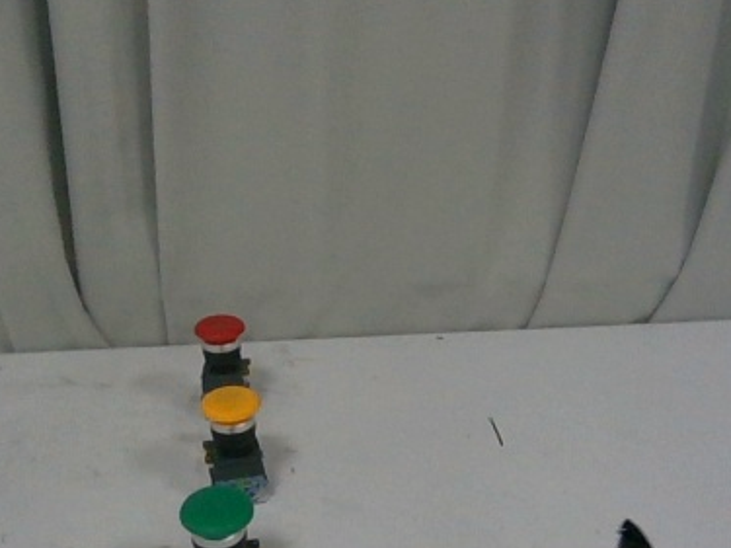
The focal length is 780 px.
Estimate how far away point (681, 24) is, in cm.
56.3
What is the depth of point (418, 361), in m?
0.683
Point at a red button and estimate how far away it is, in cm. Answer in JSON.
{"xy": [223, 328], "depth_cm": 58.3}
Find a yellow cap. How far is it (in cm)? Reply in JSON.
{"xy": [230, 406], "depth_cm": 48.6}
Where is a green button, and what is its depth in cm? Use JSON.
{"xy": [217, 513], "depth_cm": 39.6}
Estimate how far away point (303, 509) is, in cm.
51.5
